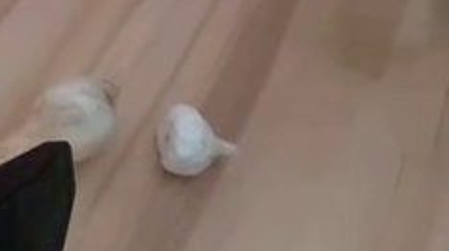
- For this image, determine the depth of the garlic bulb at (189, 142). Tell me briefly.
- The camera is 31.0 cm from the garlic bulb at (189, 142).
- how wide would u say the garlic bulb at (189, 142) is
Tell me briefly.
- 3.2 cm, roughly.
